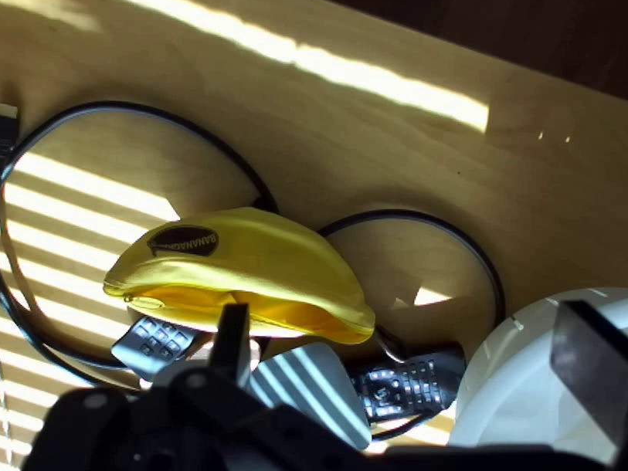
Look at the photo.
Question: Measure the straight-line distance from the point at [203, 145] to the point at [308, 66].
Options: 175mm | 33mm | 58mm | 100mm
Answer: 100mm

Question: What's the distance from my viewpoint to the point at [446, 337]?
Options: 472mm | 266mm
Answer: 472mm

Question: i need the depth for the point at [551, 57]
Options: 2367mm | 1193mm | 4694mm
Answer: 1193mm

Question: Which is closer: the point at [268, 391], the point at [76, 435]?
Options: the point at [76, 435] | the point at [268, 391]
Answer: the point at [76, 435]

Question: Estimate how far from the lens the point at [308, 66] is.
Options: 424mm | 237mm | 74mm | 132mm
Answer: 424mm

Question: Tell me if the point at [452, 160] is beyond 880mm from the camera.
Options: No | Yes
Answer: No

